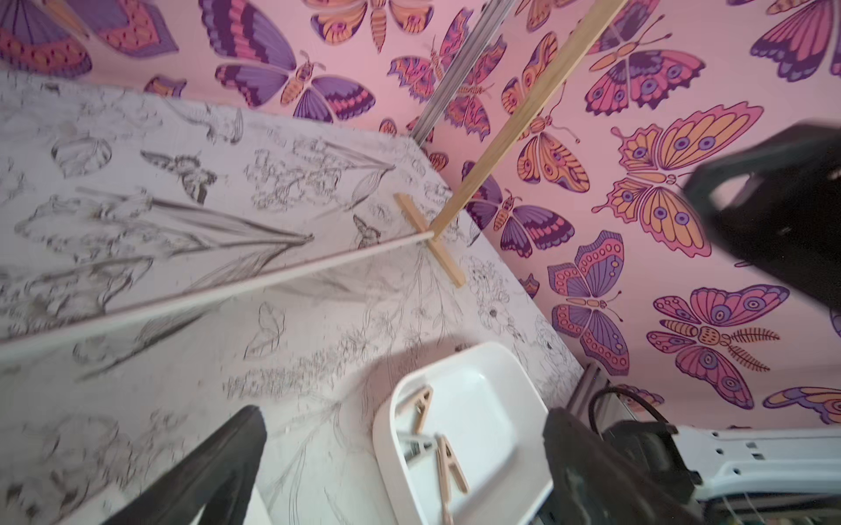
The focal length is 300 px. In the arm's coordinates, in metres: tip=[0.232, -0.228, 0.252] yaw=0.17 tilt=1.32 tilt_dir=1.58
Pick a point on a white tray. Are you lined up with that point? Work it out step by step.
White tray: at (486, 409)
Spot straight below the gripper: (252, 521)
Offset right in the image ≈ 0.283 m
Offset up in the image ≈ 0.133 m
Image right, in the arm's axes = (cos(yaw), sin(yaw)) = (cos(0.17), sin(0.17)) = (0.986, 0.169)
Image up, in the arm's axes = (-sin(yaw), cos(yaw)) = (-0.169, 0.986)
Move = offset right × image right + offset up × image up = 0.283 × (0.986, 0.169) + 0.133 × (-0.169, 0.986) = (0.257, 0.179) m
New position = tip + move = (0.232, -0.228) + (0.257, 0.179) = (0.489, -0.049) m
Distance to move = √(0.257² + 0.179²) = 0.313 m
Lined up (within 0.02 m)? 0.313 ≥ 0.02, so no
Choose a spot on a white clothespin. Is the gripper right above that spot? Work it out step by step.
White clothespin: at (422, 443)
Spot straight below the gripper: (252, 521)
Offset right in the image ≈ 0.160 m
Offset up in the image ≈ 0.071 m
Image right, in the arm's axes = (cos(yaw), sin(yaw)) = (cos(0.17), sin(0.17)) = (0.986, 0.169)
Image up, in the arm's axes = (-sin(yaw), cos(yaw)) = (-0.169, 0.986)
Move = offset right × image right + offset up × image up = 0.160 × (0.986, 0.169) + 0.071 × (-0.169, 0.986) = (0.146, 0.097) m
New position = tip + move = (0.232, -0.228) + (0.146, 0.097) = (0.378, -0.131) m
Distance to move = √(0.146² + 0.097²) = 0.175 m
Lined up (within 0.02 m)? 0.175 ≥ 0.02, so no
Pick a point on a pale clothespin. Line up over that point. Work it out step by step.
Pale clothespin: at (422, 398)
Spot straight below the gripper: (252, 521)
Offset right in the image ≈ 0.159 m
Offset up in the image ≈ 0.119 m
Image right, in the arm's axes = (cos(yaw), sin(yaw)) = (cos(0.17), sin(0.17)) = (0.986, 0.169)
Image up, in the arm's axes = (-sin(yaw), cos(yaw)) = (-0.169, 0.986)
Move = offset right × image right + offset up × image up = 0.159 × (0.986, 0.169) + 0.119 × (-0.169, 0.986) = (0.137, 0.144) m
New position = tip + move = (0.232, -0.228) + (0.137, 0.144) = (0.369, -0.084) m
Distance to move = √(0.137² + 0.144²) = 0.199 m
Lined up before the move (within 0.02 m)? 0.199 ≥ 0.02, so no
